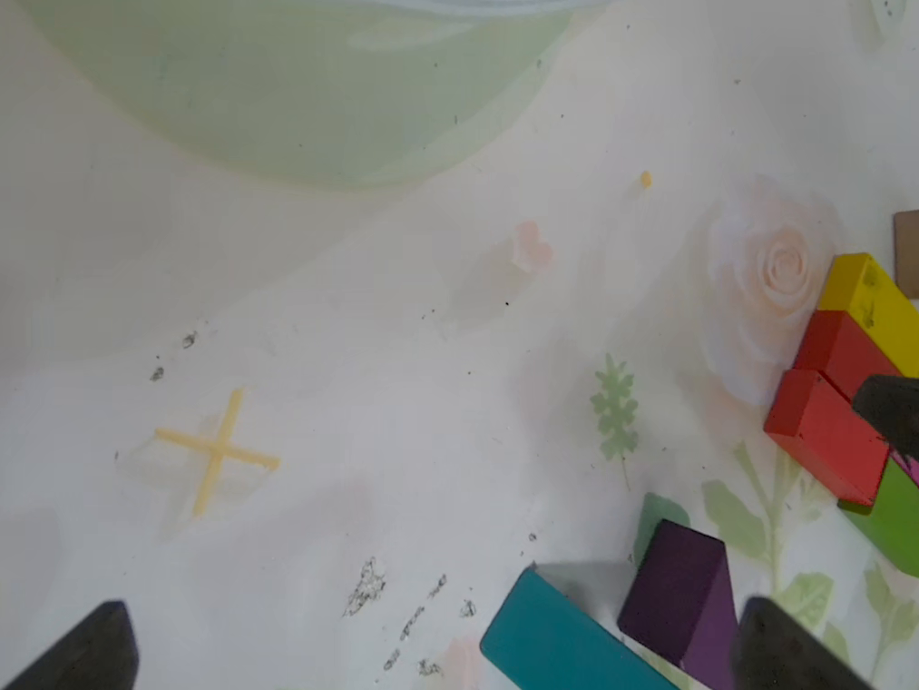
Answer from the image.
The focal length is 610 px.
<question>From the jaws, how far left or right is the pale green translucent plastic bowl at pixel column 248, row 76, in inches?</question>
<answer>Left by 2.2 in</answer>
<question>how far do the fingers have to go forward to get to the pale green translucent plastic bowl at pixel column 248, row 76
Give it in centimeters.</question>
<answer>12.1 cm</answer>
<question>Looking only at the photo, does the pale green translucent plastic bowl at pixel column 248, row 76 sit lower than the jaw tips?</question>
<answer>No</answer>
